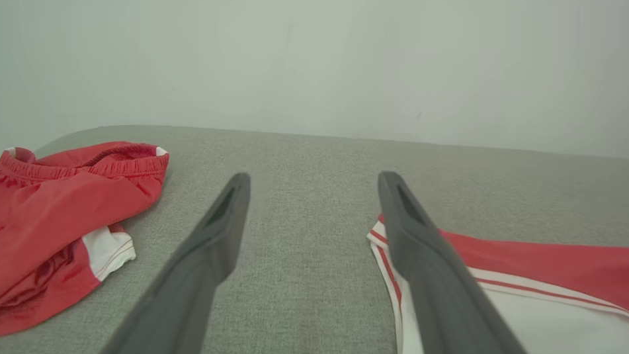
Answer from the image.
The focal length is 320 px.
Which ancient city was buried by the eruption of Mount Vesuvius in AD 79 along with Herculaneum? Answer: Pompeii was buried by that eruption along with Herculaneum.
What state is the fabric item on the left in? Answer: Crumpled and bunched up
Estimate the distance from the camera to the point at x=19, y=233. [millimetres] Tell me briefly. Answer: 219 mm.
What is the depth value of pixel x=106, y=15, in millimetres? Tell me briefly. Answer: It's 522 mm away.
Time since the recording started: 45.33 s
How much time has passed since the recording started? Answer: 45.33 s have passed since the recording started.
What is the distance between the camera and the garment at x=580, y=279, in millimetres? Tell me briefly. Answer: Its depth is about 233 mm.
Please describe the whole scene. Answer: Two dark gripper fingers reach over a grey textured surface with a pale wall behind it. A red garment with a gathered edge and white trim lies on the left, and a red and white piece of clothing with striped trim lies on the right, partly out of view.
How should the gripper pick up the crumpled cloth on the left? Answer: Pinch a raised fold or the gathered edge gently and lift slowly so the fabric doesn't snag.
